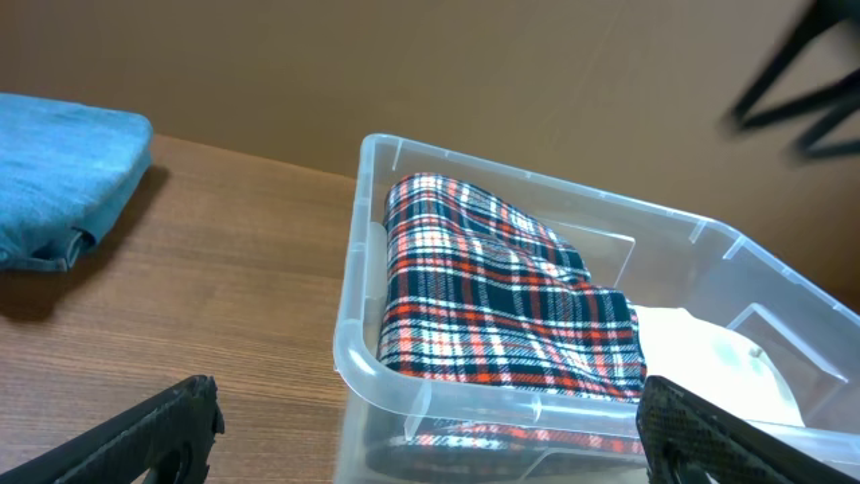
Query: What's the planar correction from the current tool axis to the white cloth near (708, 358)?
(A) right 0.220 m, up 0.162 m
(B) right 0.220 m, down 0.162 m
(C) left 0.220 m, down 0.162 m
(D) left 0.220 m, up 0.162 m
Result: B
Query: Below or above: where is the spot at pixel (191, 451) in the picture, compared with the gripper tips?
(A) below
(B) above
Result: A
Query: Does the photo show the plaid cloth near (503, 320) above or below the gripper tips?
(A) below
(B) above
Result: B
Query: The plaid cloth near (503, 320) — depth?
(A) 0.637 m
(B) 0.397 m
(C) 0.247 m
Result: C
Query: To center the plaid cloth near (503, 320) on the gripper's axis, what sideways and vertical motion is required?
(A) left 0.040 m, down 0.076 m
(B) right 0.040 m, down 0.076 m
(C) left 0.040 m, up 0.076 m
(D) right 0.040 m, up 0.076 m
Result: B
